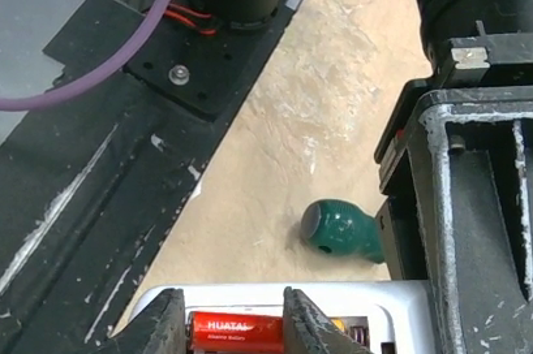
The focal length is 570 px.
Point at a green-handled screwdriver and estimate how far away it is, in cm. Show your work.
Position in the image: (336, 227)
Edge pixels: (339, 256), (349, 202)
Span in the image = sqrt((349 - 339)**2 + (256 - 202)**2) = 55 px
Real span ~ 3.2 cm
Distance = focal length * real span / span in the image = 570 * 3.2 / 55 = 33.2 cm
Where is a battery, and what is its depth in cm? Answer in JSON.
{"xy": [226, 332], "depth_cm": 14.3}
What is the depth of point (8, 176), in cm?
31.6
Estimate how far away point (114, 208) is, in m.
0.327
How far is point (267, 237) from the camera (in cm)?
34.7
